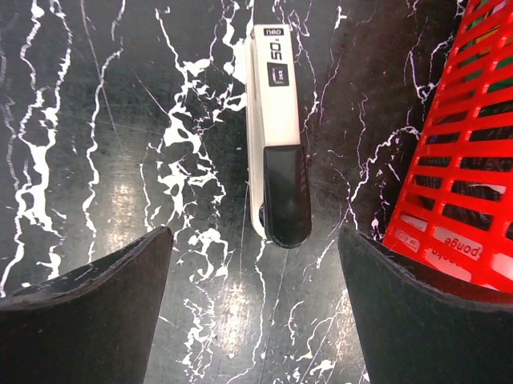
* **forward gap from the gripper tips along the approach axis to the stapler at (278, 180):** 4.8 cm
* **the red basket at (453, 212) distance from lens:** 18.2 cm
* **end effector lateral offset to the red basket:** Right 11.5 cm
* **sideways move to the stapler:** Right 1.3 cm
